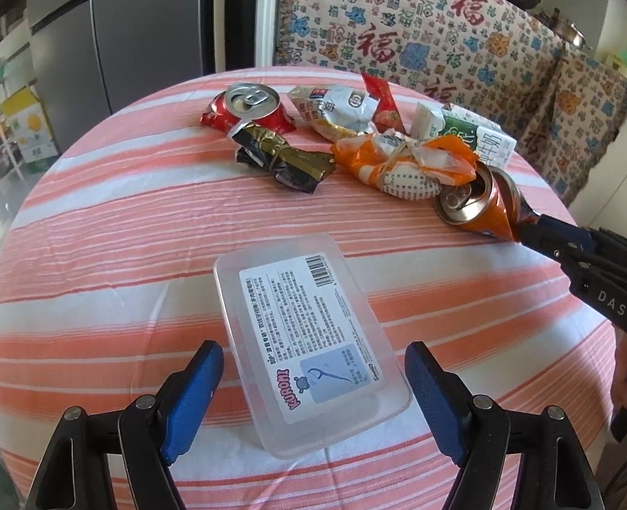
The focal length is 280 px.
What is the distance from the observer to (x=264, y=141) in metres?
0.166

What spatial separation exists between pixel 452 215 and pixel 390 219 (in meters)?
0.045

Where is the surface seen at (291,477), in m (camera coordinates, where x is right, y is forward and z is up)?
(-0.009, 0.085, -0.088)

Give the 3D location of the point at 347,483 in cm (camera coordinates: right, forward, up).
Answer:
(1.4, 8.5, -9.3)

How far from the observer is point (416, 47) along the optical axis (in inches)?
22.50

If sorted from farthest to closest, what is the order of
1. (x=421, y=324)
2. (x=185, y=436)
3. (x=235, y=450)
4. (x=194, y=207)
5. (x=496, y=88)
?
1. (x=496, y=88)
2. (x=194, y=207)
3. (x=421, y=324)
4. (x=235, y=450)
5. (x=185, y=436)

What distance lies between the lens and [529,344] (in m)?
0.133

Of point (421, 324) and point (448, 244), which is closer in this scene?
point (421, 324)

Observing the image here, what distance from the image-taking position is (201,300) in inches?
5.09

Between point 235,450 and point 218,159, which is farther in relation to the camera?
point 218,159

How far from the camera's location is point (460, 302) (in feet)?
0.483

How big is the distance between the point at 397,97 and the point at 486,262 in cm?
27.8

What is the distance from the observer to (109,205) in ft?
0.525

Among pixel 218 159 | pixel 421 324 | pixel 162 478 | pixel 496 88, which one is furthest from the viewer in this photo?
pixel 496 88

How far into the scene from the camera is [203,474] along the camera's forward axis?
80mm

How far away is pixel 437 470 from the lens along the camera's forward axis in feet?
0.290

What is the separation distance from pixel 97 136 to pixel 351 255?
0.302 m

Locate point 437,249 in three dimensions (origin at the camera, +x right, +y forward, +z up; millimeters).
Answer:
(81, 170, 4)

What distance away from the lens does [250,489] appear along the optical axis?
0.079 meters

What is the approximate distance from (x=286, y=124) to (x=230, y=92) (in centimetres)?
5.7

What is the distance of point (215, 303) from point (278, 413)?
63mm

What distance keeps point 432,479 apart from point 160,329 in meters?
0.146

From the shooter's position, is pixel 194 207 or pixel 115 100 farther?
pixel 115 100
